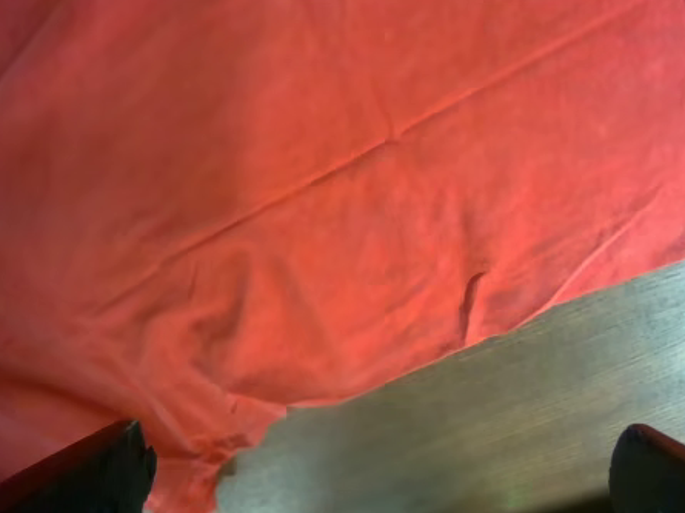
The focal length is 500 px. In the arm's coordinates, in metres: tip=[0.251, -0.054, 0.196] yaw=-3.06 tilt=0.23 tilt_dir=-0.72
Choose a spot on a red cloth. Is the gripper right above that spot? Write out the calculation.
Red cloth: at (250, 190)
Spot straight below the gripper: (440, 235)
Gap right in the image ≈ -0.115 m
Gap up in the image ≈ 0.023 m
Image right, in the arm's axes = (cos(yaw), sin(yaw)) = (cos(-3.06), sin(-3.06)) = (-0.997, -0.082)
Image up, in the arm's axes = (-sin(yaw), cos(yaw)) = (0.082, -0.997)
Move = gap right × image right + gap up × image up = -0.115 × (-0.997, -0.082) + 0.023 × (0.082, -0.997) = (0.117, -0.014) m
Target = tip + move = (0.251, -0.054) + (0.117, -0.014) = (0.368, -0.068) m
Length of the move = √(0.117² + (-0.014)²) = 0.118 m
Lined up (within 0.02 m)? 0.118 ≥ 0.02, so no
